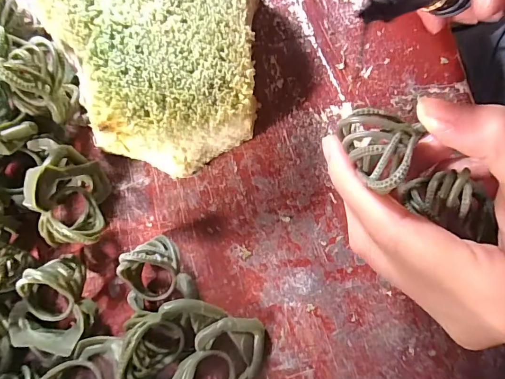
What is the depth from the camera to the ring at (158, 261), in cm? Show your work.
Edges: (159, 235), (186, 298)
Physical size across the view ~ 3.0 cm
Size in pixels = sqrt((186 - 159)**2 + (298 - 235)**2) = 69 px
Focal length ~ 370 px
Depth = focal length * physical size / size in pixels = 370 * 3.0 / 69 = 16.1 cm
